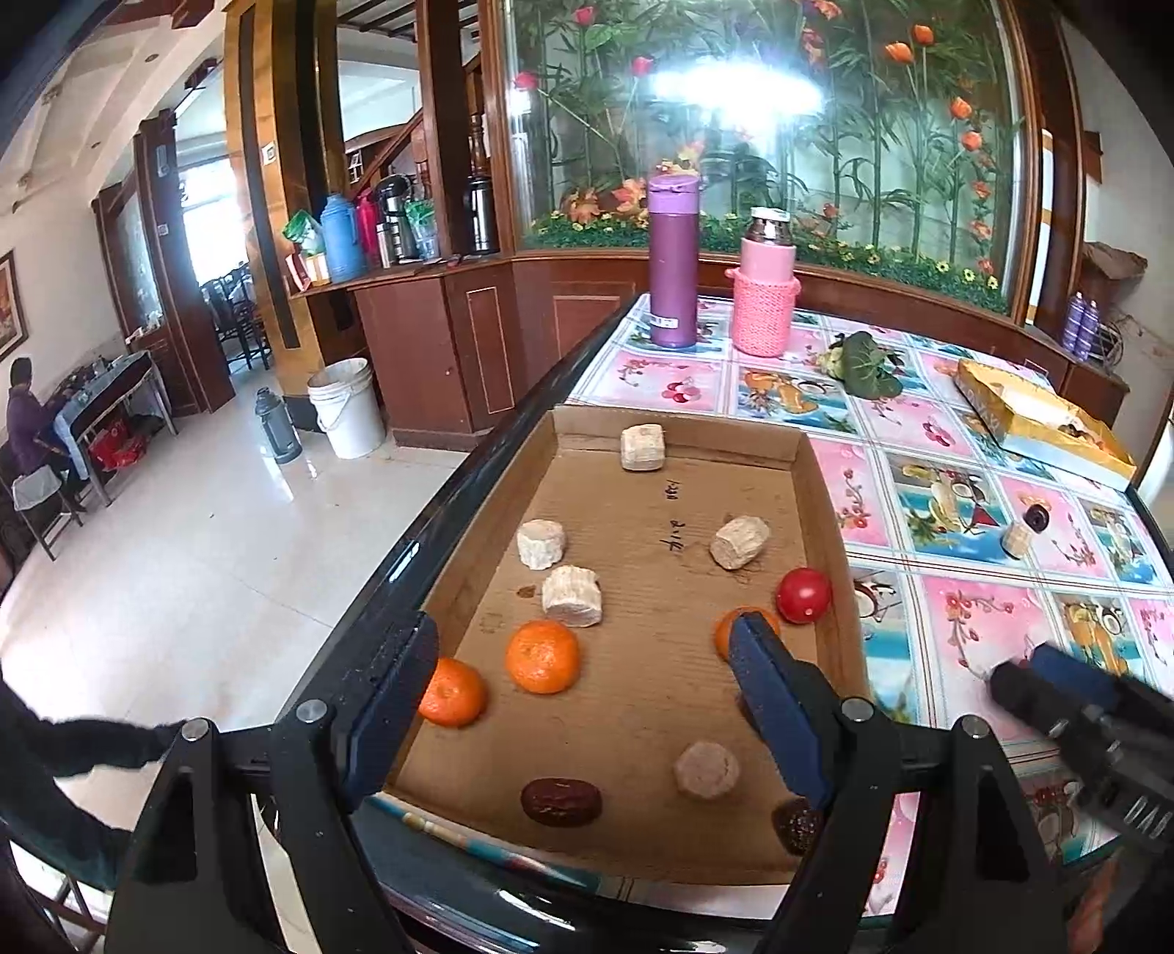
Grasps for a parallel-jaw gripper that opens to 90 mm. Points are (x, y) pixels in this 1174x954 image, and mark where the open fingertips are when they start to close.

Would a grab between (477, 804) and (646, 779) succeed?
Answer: Yes

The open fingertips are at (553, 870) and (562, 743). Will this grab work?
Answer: Yes

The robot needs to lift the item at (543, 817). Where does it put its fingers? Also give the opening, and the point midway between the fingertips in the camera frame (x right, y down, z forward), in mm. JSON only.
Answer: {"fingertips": [[564, 761], [564, 851]], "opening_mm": 43, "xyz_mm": [-9, 132, 157]}

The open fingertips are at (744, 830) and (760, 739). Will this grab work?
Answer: No

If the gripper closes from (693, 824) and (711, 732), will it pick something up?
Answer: Yes

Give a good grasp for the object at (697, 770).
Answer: [[657, 748], [745, 804]]

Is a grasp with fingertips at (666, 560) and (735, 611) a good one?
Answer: No

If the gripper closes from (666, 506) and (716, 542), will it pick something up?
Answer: No

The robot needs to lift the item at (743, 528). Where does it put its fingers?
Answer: [[705, 532], [770, 578]]

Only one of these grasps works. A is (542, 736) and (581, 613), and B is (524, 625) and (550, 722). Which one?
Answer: B

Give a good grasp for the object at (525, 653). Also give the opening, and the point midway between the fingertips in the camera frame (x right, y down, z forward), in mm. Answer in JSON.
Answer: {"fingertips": [[488, 678], [601, 655]], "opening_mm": 57, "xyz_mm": [-20, 85, 210]}

